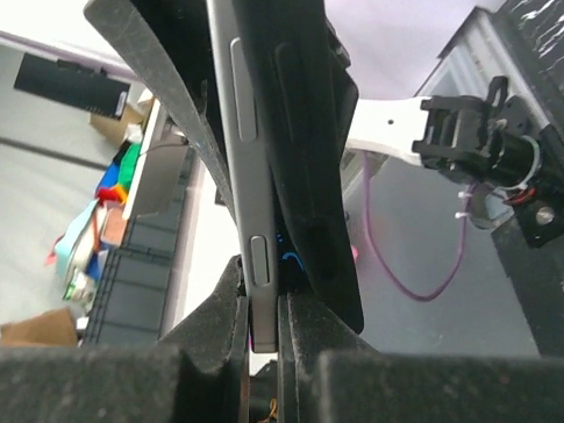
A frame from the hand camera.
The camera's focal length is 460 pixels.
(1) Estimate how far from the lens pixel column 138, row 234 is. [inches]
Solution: That's 98.9 in.
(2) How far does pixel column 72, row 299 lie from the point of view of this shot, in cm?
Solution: About 220.1 cm.
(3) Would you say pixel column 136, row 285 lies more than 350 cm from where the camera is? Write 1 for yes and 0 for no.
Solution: 0
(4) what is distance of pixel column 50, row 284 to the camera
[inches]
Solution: Approximately 101.9 in.
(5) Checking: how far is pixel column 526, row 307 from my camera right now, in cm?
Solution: About 49.2 cm from the camera.
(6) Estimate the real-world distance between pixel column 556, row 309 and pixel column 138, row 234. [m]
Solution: It's about 2.314 m.
